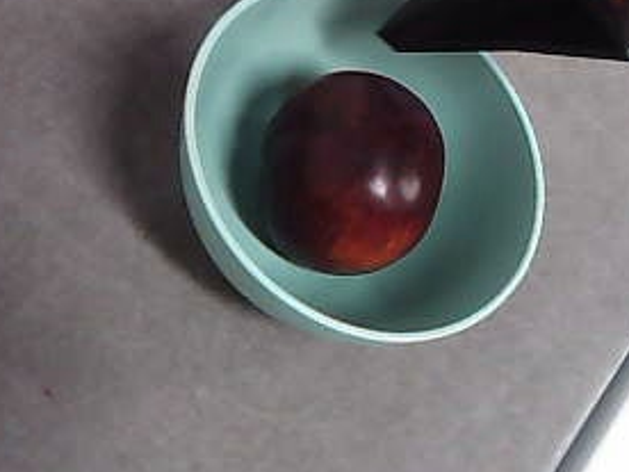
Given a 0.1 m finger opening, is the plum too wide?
no
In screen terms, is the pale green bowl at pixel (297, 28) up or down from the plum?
up
